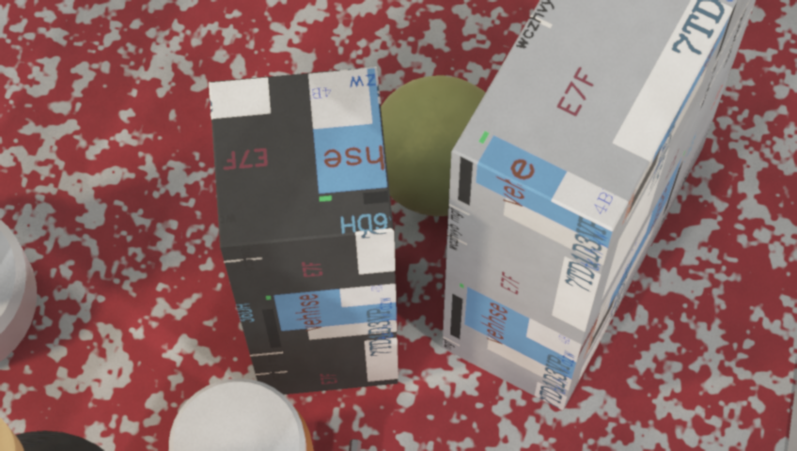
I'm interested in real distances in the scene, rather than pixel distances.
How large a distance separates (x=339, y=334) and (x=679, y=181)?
0.18 m

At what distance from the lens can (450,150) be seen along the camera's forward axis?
0.86m

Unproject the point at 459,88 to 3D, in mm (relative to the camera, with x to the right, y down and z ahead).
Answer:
(28, -63, 870)

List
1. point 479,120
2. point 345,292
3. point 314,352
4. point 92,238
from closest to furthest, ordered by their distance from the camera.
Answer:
point 479,120 < point 345,292 < point 314,352 < point 92,238

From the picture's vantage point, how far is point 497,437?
872 millimetres

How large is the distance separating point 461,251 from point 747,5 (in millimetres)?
151

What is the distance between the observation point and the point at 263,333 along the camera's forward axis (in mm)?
790

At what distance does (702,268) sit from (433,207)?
136 millimetres

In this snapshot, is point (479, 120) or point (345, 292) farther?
point (345, 292)

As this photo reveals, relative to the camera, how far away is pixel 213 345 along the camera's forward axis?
0.89m

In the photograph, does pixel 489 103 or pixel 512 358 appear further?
pixel 512 358

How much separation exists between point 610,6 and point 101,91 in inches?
13.27

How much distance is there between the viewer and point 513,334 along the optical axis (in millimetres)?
813

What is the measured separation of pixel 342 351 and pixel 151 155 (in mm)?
166

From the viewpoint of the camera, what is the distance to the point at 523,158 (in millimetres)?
666

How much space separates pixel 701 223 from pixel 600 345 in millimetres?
81

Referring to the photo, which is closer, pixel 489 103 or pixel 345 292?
pixel 489 103

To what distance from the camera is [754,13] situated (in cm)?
95.0

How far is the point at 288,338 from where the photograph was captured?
0.80 m

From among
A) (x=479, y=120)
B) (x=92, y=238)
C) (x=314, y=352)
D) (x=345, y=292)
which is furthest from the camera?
(x=92, y=238)

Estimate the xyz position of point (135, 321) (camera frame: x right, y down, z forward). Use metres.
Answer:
(-0.125, 0.046, 0.893)

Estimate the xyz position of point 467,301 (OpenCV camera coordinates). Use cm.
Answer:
(3.0, 3.3, 80.6)

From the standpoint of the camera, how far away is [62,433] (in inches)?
26.75
